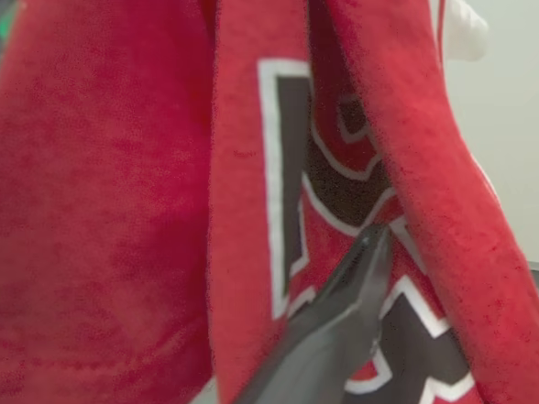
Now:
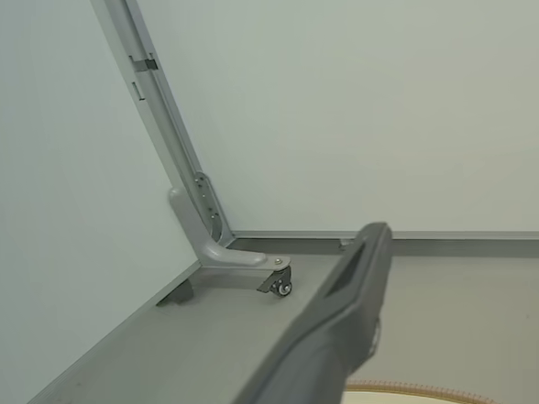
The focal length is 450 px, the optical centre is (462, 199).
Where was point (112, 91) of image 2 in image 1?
hidden
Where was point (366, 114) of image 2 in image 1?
[499, 140]
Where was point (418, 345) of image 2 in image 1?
out of view
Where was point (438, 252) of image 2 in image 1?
out of view
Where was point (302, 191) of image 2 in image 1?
hidden
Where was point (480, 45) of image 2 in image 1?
out of view
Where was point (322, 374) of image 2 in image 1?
on the gripper
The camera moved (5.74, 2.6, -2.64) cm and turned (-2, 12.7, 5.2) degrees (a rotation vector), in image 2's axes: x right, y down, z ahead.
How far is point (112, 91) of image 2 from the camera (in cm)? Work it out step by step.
Same point in image 1: hidden, so can't triangulate
Depth ~ 79.2 cm
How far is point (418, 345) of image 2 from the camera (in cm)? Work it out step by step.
Same point in image 1: out of view, so can't triangulate
Depth ~ 79.5 cm
